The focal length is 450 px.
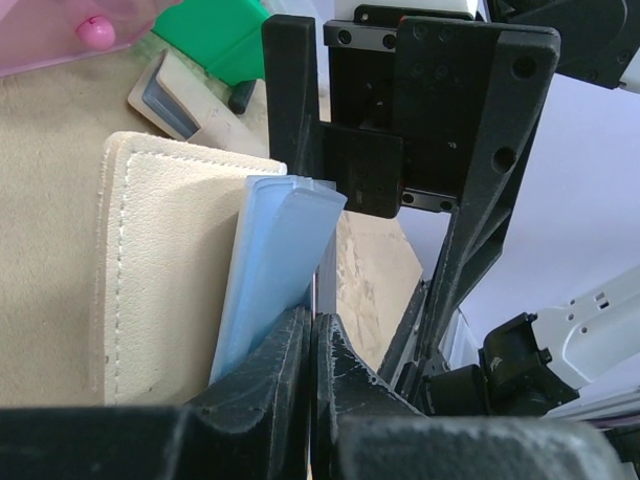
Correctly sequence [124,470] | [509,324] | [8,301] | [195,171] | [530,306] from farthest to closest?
1. [530,306]
2. [509,324]
3. [8,301]
4. [195,171]
5. [124,470]

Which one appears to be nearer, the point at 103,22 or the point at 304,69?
the point at 304,69

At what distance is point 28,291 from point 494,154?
0.681ft

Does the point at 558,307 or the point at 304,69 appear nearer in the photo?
the point at 304,69

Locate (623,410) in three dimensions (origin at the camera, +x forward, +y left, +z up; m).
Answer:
(0.668, -0.467, -0.262)

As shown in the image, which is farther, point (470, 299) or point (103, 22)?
point (470, 299)

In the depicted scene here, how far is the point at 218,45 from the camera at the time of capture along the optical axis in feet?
1.270

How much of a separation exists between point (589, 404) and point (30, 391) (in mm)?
778

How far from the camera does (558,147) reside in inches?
24.80

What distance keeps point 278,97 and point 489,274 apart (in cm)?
62.1

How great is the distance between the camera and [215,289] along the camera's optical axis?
4.49 inches

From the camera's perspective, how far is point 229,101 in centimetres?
41.7

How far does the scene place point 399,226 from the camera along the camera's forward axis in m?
0.696

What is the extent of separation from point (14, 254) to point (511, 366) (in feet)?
1.314

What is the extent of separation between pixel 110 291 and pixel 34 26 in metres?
0.180

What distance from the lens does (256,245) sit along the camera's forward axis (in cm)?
10.5

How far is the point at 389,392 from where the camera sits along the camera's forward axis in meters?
0.082

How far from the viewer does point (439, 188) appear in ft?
0.713

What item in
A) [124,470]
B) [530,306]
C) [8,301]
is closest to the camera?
[124,470]

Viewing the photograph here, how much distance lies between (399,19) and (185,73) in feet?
0.637

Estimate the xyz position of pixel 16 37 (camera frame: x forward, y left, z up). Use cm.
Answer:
(21.0, 13.8, 9.2)

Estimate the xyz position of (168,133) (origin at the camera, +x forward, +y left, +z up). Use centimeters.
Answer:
(32.7, 10.8, 7.6)

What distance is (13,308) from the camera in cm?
19.7
